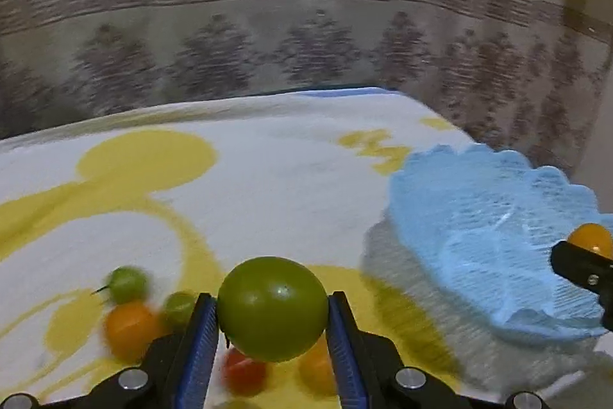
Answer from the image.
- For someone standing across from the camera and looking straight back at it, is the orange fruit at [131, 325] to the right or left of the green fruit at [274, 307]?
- right
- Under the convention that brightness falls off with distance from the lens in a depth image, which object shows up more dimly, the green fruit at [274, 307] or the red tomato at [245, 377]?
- the red tomato
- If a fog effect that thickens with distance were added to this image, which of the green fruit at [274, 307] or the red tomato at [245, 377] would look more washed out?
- the red tomato
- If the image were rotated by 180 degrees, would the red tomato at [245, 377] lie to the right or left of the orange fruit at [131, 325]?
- left
